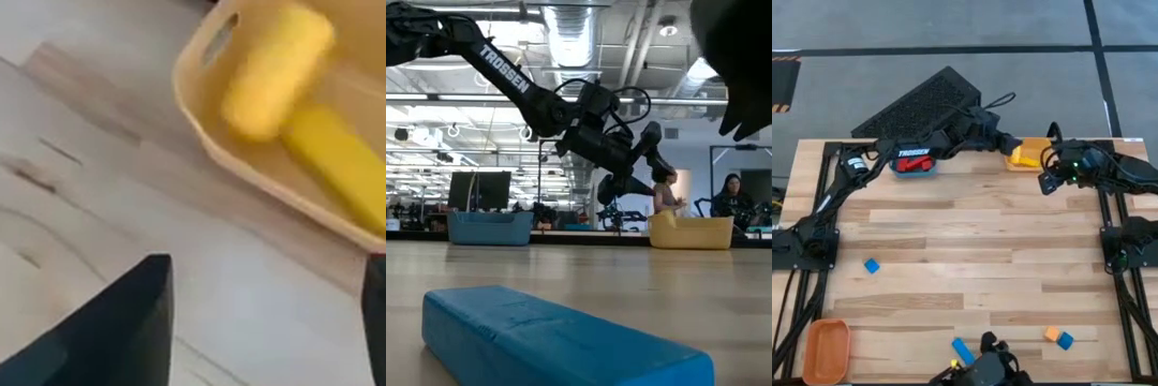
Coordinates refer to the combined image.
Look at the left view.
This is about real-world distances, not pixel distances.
[request] I want to know how far point (263, 233) is from point (221, 139).
[reply] 5.1 centimeters.
[request] What is the direct line distance between point (94, 348) and point (185, 60)?
[reply] 22.4 centimeters.
[request] If I'm looking through this camera, how far away is point (94, 348)?
[reply] 7.1 centimeters.
[request] At what distance from the camera does point (56, 27) appear?
[reply] 37.3 centimeters.
[request] Compute the depth difference, point (263, 233) minus point (79, 323).
[reply] 22.7 centimeters.
